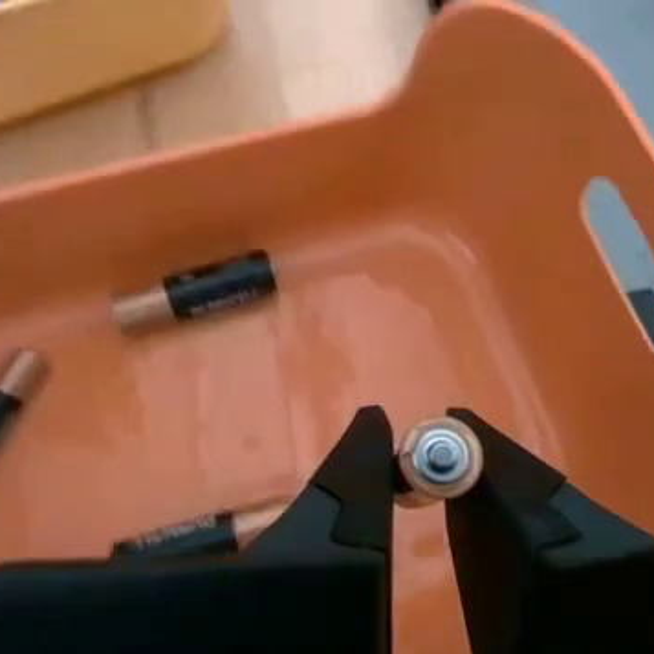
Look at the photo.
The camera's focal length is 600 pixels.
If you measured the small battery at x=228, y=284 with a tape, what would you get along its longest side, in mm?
48 millimetres.
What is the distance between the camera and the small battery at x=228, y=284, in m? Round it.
0.18 metres.
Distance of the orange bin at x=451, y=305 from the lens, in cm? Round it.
19 centimetres.
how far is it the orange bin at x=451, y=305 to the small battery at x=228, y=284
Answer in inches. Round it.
3 inches.
